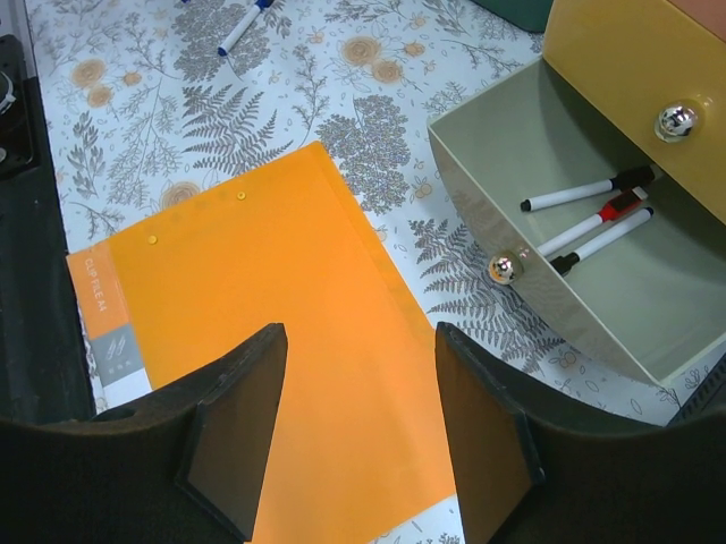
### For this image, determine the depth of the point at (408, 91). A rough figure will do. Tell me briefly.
Depth: 43 cm.

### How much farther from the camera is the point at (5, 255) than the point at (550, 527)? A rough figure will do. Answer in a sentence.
It's 35 cm deeper.

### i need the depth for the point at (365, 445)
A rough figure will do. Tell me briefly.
Estimated at 32 cm.

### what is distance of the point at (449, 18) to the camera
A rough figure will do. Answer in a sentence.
Its depth is about 46 cm.

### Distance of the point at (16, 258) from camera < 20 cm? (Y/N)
N.

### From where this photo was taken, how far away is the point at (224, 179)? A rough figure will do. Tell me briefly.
Approximately 42 cm.

